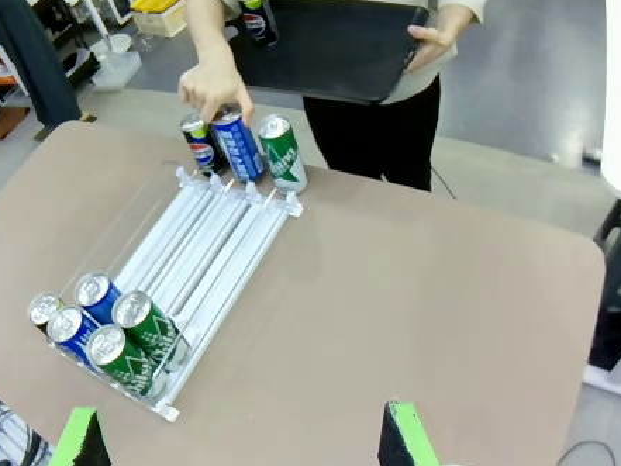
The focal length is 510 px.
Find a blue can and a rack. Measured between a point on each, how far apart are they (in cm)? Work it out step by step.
Blue can: at (96, 292), depth ≈ 61.8 cm
Rack: at (200, 242), depth ≈ 80.3 cm
Offset in the image plane ≈ 13.0 cm
Depth offset = 80.3 − 61.8 = 18.5 cm
Distance = √(offset in the image plane² + depth offset²) = √(13.0² + 18.5²) = 22.6 cm
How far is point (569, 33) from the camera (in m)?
2.269
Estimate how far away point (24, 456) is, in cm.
80.1
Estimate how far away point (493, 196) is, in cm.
179.8
